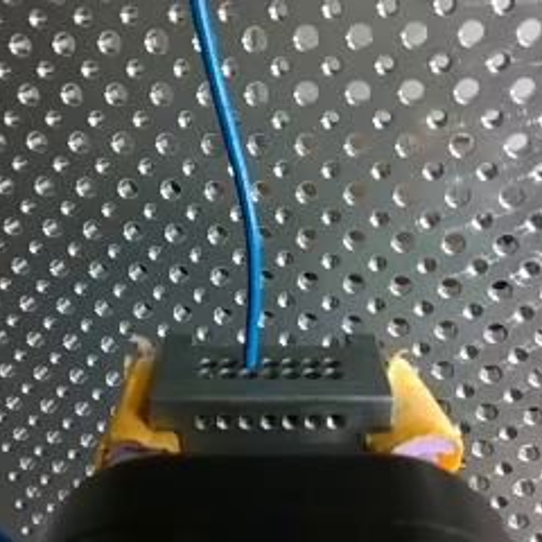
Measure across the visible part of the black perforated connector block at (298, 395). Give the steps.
True size ≈ 4.1 cm
Edges: (150, 395), (389, 395)
Apparent size = 389 - 150 = 239 px
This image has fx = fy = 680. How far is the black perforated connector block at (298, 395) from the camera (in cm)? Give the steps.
Distance from the camera = focal length · true size / apparent size = 680 · 4.1 / 239 = 11.7 cm
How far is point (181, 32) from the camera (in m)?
0.268
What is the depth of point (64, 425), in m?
0.367
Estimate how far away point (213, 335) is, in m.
0.324
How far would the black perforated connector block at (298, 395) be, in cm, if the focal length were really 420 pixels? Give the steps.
Distance from the camera = focal length · true size / apparent size = 420 · 4.1 / 239 = 7.2 cm
